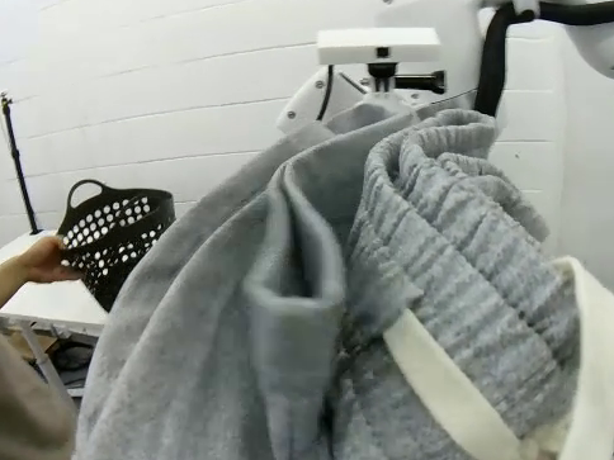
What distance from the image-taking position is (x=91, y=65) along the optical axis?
5.515 feet

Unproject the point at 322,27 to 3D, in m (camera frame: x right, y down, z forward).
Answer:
(0.058, -0.734, 1.549)

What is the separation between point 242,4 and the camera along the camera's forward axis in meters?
1.547

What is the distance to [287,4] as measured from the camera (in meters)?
1.535

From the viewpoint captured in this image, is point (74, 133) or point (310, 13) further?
point (74, 133)

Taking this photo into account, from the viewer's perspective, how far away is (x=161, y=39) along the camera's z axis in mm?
1620

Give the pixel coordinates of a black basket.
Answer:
(114, 236)

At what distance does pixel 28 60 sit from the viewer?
1.697 meters

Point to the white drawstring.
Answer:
(505,450)

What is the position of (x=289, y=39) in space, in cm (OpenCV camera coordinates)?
(-6.1, -69.4, 157.6)

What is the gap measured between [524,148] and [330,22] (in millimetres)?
842

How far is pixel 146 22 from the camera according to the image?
1.598 metres

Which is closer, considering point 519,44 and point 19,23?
point 519,44

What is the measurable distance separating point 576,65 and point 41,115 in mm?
2208

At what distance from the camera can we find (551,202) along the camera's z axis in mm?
1596

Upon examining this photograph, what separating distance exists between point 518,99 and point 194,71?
1.199 m

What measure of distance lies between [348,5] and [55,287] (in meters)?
1.334

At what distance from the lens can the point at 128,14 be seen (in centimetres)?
159.3
